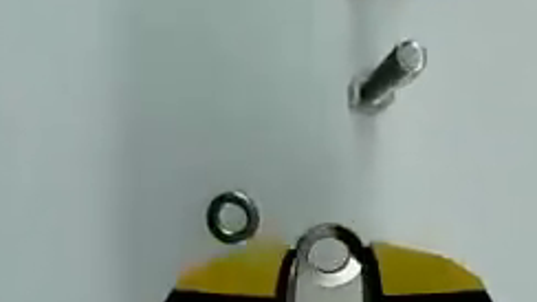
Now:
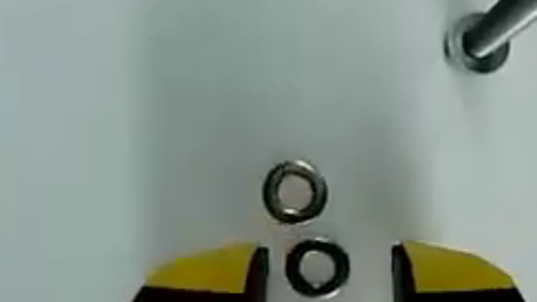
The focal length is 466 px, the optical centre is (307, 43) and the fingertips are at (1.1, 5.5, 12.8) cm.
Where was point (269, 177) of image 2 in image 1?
[213, 204]
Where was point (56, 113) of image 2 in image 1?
[35, 137]
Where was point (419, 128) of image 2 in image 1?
[329, 164]
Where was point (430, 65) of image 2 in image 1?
[340, 110]
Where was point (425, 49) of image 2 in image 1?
[339, 99]
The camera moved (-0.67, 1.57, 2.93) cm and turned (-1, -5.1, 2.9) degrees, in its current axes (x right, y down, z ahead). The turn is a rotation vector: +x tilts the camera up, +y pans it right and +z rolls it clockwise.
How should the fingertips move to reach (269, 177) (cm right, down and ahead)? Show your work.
In image 1: (213, 204)
Lens distortion: too large to triangulate
Estimated depth ≈ 13.5 cm
Right of the camera = (x - centre x) · depth / focal length = (269 - 307) · 13.5 / 466 = -1.1 cm
Down from the camera = (y - centre y) · depth / focal length = (177 - 43) · 13.5 / 466 = 3.9 cm
From the fingertips = (right, down, depth) - fingertips = (-1.1, 3.9, 13.5) - (1.1, 5.5, 12.8) = (-2.2, -1.6, 0.7) cm
Is that point where the fingertips would close? maybe
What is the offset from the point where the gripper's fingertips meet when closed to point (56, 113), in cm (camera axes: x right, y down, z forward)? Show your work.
In image 1: (35, 137)
Lens distortion: too large to triangulate
Estimated depth ≈ 14.5 cm
Right of the camera ≈ -8.8 cm
Down from the camera ≈ 2.4 cm
From the fingertips = (right, down, depth) - fingertips = (-8.8, 2.4, 14.5) - (1.1, 5.5, 12.8) = (-9.9, -3.1, 1.7) cm
Is that point where the fingertips would close? no
